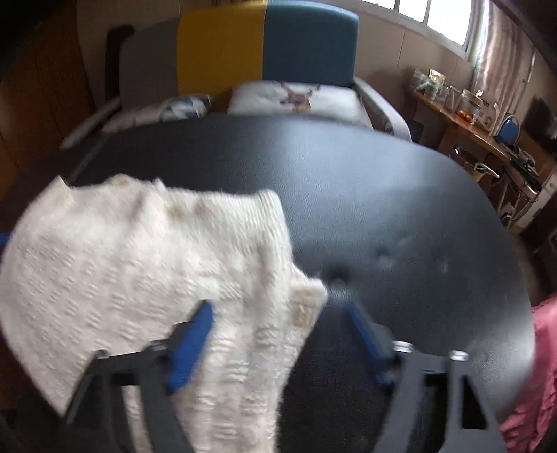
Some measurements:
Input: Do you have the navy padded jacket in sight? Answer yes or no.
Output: No.
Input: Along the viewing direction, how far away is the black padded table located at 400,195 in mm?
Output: 263 millimeters.
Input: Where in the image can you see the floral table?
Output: I can't find the floral table in this picture.
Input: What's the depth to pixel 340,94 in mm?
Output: 599 millimeters.
